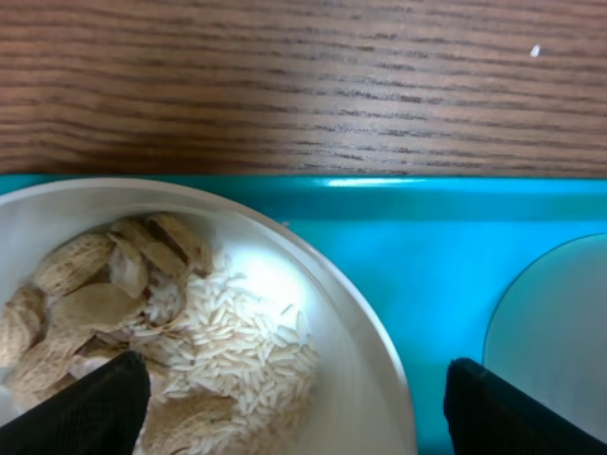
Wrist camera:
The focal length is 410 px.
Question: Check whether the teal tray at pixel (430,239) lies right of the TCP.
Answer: Yes.

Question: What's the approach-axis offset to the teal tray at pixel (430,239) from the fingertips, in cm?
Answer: 4.2

